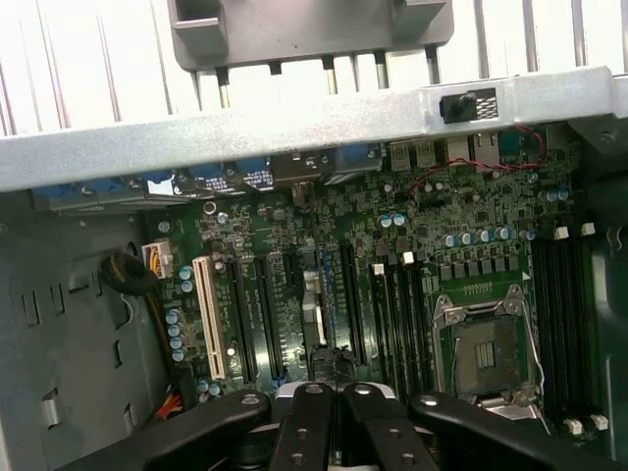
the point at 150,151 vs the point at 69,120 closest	the point at 150,151
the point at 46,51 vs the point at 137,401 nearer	the point at 137,401
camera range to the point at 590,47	30.2 centimeters
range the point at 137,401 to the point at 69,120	21.1 centimeters
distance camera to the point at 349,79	29.4 centimeters
